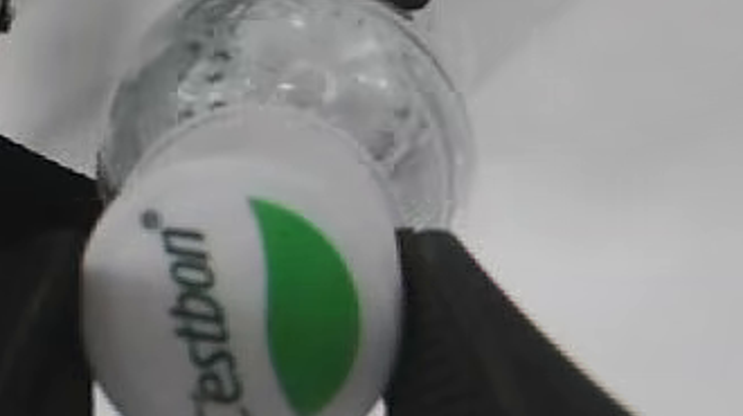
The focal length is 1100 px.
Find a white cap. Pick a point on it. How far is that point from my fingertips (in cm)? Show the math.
Where the fingertips would meet: at (244, 318), depth: about 12.1 cm
White cap: at (242, 268), depth: about 10.4 cm
Ahead = object depth - fingertip depth = 10.4 - 12.1 = -1.7 cm
Right of the fingertips: about 0.0 cm
Down from the fingertips: about -0.8 cm
Total distance = sqrt(ahead^2 + right^2 + down^2) = sqrt((-1.7)^2 + 0.0^2 + (-0.8)^2) = 1.9 cm
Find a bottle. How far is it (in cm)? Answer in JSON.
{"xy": [291, 129], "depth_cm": 11.4}
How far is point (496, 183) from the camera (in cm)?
27.3
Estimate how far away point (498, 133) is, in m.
0.272
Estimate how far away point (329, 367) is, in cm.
10.4
